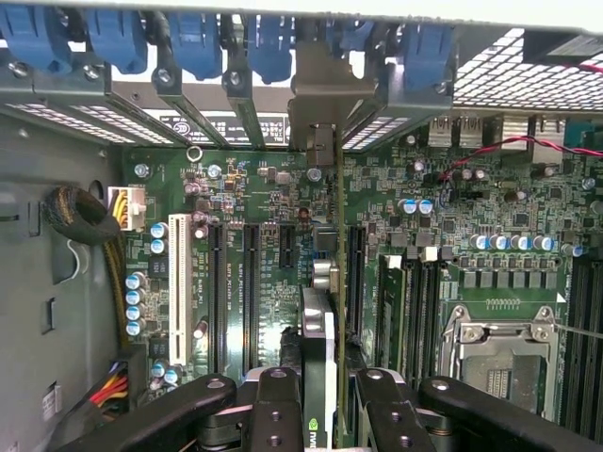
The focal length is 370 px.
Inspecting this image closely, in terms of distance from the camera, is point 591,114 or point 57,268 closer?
point 57,268

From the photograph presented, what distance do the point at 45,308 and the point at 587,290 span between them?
29.9cm

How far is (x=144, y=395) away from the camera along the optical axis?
212 millimetres

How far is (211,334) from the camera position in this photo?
221 millimetres

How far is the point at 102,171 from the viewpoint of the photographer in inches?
7.88

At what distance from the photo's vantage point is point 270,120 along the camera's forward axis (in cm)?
21.7

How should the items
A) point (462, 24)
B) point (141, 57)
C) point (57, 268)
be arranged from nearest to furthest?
point (462, 24)
point (141, 57)
point (57, 268)

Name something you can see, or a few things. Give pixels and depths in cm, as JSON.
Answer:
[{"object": "motherboard", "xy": [274, 202], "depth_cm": 21.9}, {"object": "processor socket", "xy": [496, 363], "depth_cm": 23.1}, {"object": "gpu", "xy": [318, 339], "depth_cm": 13.3}]

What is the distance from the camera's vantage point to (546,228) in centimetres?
22.8

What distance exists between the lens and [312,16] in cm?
6.9

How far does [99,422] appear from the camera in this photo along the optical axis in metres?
0.175

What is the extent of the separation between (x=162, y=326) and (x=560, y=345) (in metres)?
0.249

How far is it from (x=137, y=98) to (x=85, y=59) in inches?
0.79

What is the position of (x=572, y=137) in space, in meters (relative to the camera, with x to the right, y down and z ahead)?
(0.162, -0.056, 0.218)

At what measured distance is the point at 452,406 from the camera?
9.2 centimetres

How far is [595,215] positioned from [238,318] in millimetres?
230

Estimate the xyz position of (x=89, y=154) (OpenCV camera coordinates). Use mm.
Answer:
(-108, -38, 187)
